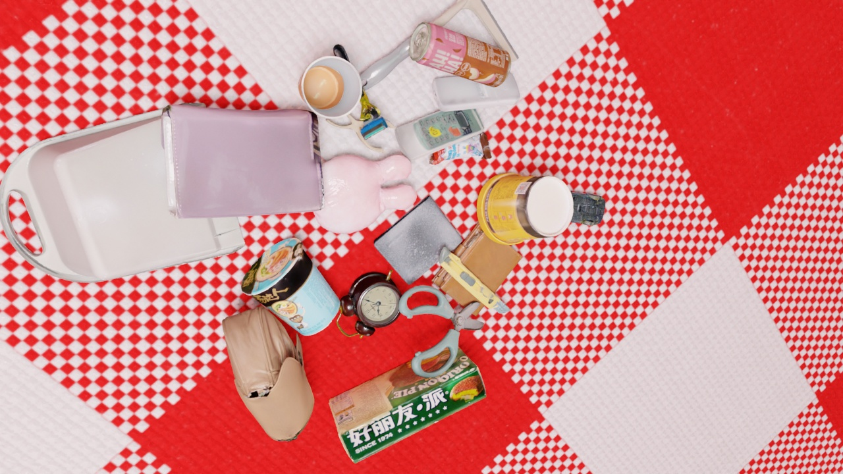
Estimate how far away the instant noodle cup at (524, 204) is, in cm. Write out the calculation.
Edge pixels: (476, 208), (573, 208)
Real size across the view ≈ 15.3 cm
Apparent size = 573 − 476 = 97 px
Focal length ≈ 600 px
Distance from the camera = focal length × real size ÷ apparent size = 600 × 15.3 ÷ 97 = 94.6 cm
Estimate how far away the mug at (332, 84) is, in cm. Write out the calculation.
Edge pixels: (298, 87), (362, 87)
Real size across the view ≈ 8.7 cm
Apparent size = 362 − 298 = 64 px
Distance from the camera = focal length × real size ÷ apparent size = 600 × 8.7 ÷ 64 = 81.6 cm
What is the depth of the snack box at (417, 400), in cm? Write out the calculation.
Edge pixels: (338, 434), (476, 365)
Real size across the view ≈ 25.3 cm
Apparent size = √((476 − 338)² + (434 − 365)²) = 154 px
Distance from the camera = focal length × real size ÷ apparent size = 600 × 25.3 ÷ 154 = 98.6 cm
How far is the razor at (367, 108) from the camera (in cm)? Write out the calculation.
Edge pixels: (333, 47), (381, 131)
Real size across the view ≈ 14.0 cm
Apparent size = √((381 − 333)² + (131 − 47)²) = 97 px
Distance from the camera = focal length × real size ÷ apparent size = 600 × 14.0 ÷ 97 = 86.6 cm
